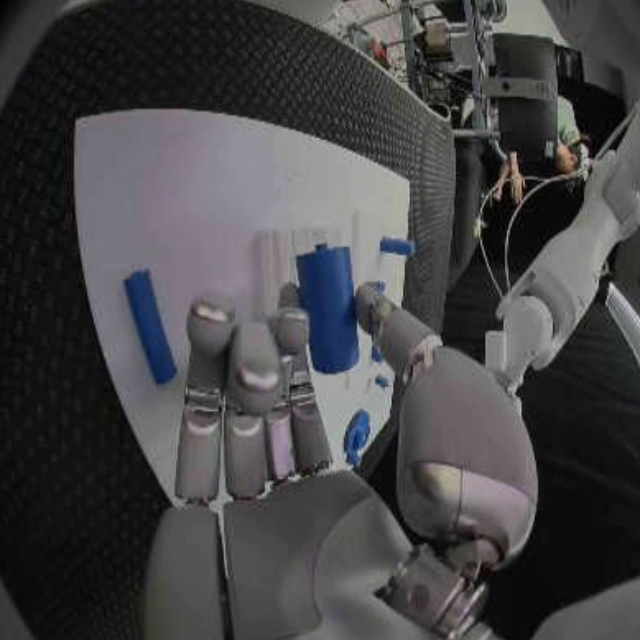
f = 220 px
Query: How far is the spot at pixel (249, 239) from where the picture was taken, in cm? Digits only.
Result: 15.0
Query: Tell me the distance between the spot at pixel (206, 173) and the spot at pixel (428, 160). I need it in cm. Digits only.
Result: 41.9
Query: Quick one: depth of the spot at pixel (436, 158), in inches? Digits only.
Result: 15.8
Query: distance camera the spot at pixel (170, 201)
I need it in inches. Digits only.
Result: 4.2
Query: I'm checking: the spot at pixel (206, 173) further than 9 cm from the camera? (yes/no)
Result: Yes.
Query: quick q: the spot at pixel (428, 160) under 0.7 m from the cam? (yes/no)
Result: Yes.
